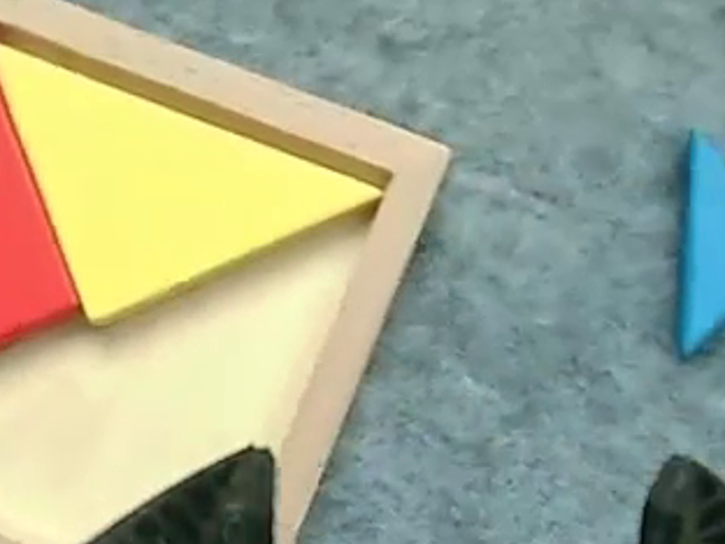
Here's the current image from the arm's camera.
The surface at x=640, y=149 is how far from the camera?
Estimated at 9.0 inches.

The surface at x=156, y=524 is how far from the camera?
Estimated at 4.3 inches.

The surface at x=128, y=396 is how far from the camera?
Estimated at 9.0 inches.

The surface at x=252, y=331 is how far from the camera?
Estimated at 9.0 inches.

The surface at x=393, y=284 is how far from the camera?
Estimated at 8.7 inches.

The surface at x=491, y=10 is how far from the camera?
Estimated at 9.2 inches.

